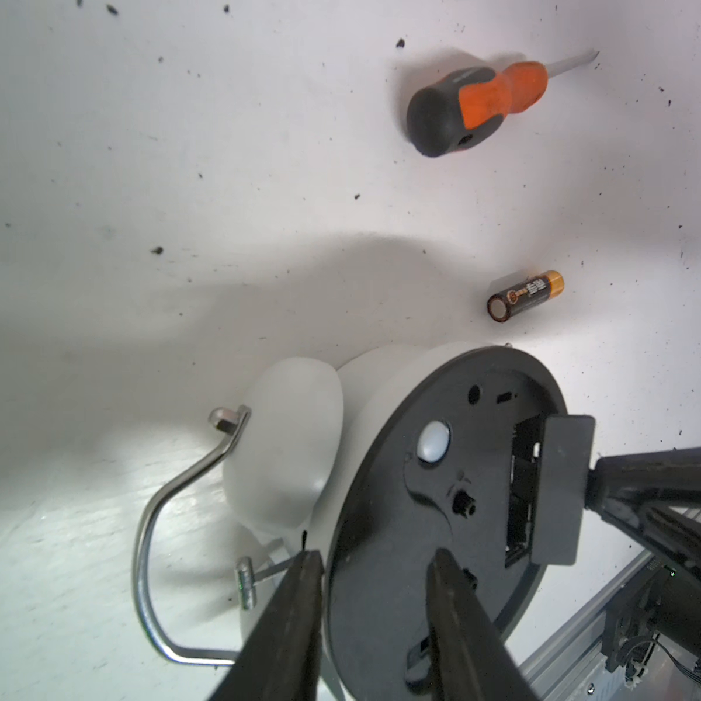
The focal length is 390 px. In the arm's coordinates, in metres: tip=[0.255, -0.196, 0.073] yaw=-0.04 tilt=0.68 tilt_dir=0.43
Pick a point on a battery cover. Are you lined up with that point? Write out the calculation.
Battery cover: pixel (559, 486)
Going straight down, the gripper lands at: (353, 544)
Offset right in the image ≈ 0.079 m
Offset up in the image ≈ -0.005 m, after correcting for the viewing angle (in raw pixels, the point is above the landing spot)
Image right, in the arm's axes = (cos(yaw), sin(yaw)) = (cos(-0.04), sin(-0.04)) = (0.999, -0.040)
Image up, in the arm's axes = (-sin(yaw), cos(yaw)) = (0.040, 0.999)
Move = offset right * image right + offset up * image up = 0.079 * (0.999, -0.040) + (-0.005) * (0.040, 0.999) = (0.079, -0.008) m
Target = tip + move = (0.255, -0.196) + (0.079, -0.008) = (0.334, -0.204) m
Distance to move = sqrt(0.079^2 + (-0.008)^2) = 0.079 m
Lined up (within 0.02 m)? 0.079 >= 0.02, so no
